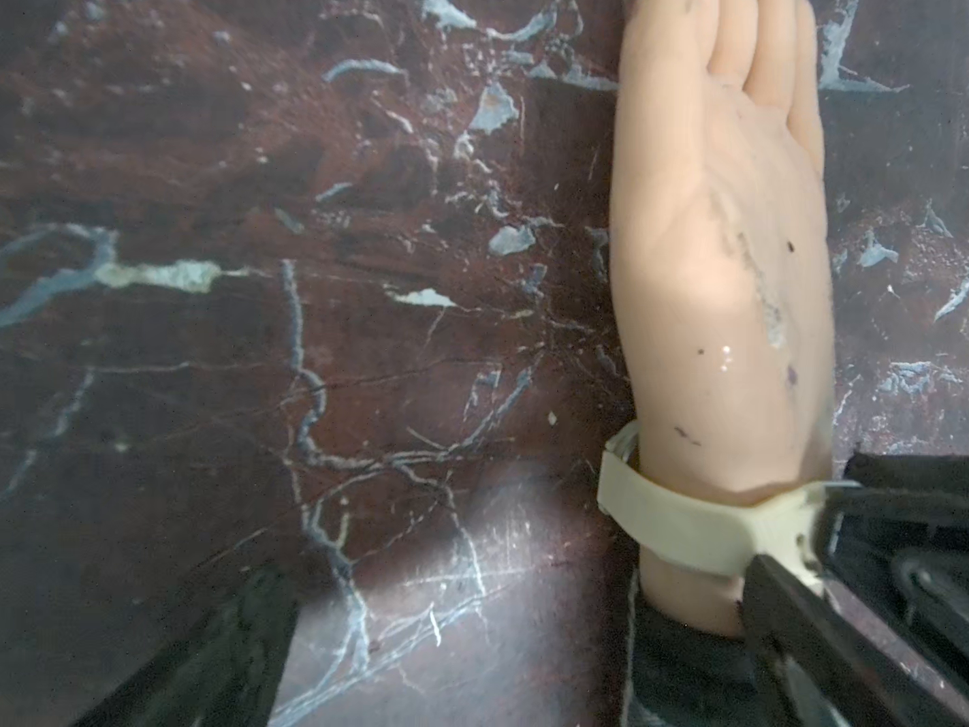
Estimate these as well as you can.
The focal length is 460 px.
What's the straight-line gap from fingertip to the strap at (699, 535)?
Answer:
I estimate 4.1 cm.
